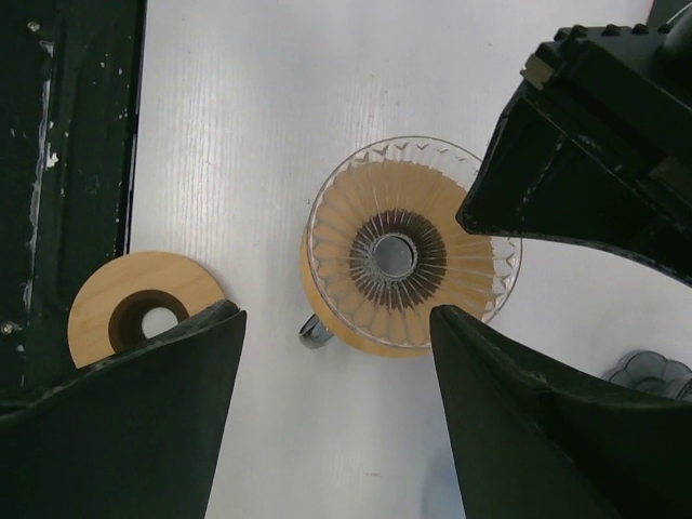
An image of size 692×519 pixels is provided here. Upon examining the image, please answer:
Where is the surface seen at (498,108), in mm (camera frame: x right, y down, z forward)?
(140, -133, 381)

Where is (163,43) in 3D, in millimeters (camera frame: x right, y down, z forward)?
(-150, -178, 352)

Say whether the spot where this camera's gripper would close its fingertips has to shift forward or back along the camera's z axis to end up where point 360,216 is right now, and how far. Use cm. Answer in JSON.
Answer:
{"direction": "forward", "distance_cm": 10.6}

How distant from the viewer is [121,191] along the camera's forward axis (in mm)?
344

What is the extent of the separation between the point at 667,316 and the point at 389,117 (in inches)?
12.49

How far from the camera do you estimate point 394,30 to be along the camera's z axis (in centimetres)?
37.3

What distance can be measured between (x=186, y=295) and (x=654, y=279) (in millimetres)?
416

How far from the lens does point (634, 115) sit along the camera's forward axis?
4.36 inches

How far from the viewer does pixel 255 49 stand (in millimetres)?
360

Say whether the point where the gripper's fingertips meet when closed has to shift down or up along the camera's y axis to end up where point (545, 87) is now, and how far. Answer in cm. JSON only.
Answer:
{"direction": "up", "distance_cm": 6.9}

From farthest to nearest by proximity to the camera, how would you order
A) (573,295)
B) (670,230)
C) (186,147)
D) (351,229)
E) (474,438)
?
(573,295) → (186,147) → (351,229) → (670,230) → (474,438)

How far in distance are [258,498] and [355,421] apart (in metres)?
0.101

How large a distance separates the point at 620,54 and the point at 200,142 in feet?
1.020

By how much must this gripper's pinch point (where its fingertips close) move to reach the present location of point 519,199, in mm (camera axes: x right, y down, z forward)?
(75, -42, 24)

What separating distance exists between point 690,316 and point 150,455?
480 mm

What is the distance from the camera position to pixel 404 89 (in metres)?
0.372

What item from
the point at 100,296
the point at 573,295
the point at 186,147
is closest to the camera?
the point at 100,296

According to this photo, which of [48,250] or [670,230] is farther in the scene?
[48,250]

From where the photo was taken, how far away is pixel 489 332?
0.361 ft

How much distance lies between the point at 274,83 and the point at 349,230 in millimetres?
180

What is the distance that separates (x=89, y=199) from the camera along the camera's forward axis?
341 mm

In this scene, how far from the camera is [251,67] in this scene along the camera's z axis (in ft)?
1.177

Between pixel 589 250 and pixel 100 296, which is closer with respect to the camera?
pixel 100 296

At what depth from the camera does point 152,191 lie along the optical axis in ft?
1.139

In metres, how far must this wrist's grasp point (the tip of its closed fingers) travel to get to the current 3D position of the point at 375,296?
0.110

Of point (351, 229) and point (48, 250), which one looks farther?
point (48, 250)

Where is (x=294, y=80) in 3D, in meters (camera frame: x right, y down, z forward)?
(-0.042, -0.150, 0.362)
